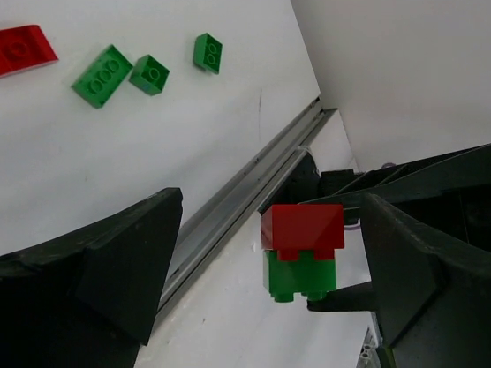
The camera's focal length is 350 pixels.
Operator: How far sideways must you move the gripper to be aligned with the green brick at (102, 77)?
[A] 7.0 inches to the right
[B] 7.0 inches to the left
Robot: B
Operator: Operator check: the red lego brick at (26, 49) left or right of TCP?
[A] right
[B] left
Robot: B
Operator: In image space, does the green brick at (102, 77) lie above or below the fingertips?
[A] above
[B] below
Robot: A
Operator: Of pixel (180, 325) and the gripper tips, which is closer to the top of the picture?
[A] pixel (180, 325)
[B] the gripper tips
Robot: B
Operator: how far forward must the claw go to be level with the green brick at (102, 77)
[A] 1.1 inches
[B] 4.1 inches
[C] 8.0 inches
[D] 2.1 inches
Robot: C
